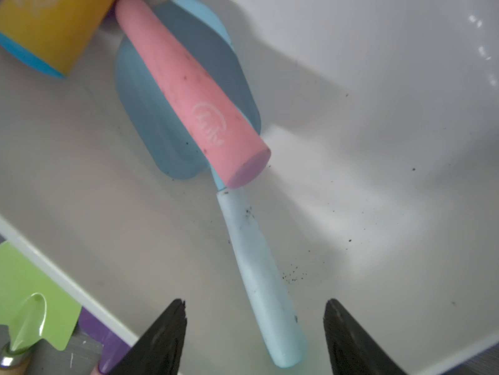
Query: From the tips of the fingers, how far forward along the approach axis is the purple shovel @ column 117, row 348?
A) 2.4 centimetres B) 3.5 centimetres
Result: B)
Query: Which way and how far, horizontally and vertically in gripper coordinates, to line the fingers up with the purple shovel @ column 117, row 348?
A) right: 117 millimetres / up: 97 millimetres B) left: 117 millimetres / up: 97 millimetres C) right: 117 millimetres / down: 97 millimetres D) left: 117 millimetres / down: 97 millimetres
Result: D)
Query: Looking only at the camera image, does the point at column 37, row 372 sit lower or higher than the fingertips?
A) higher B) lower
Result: B)
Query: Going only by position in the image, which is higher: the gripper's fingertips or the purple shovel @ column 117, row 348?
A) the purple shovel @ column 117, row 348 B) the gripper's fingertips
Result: B)
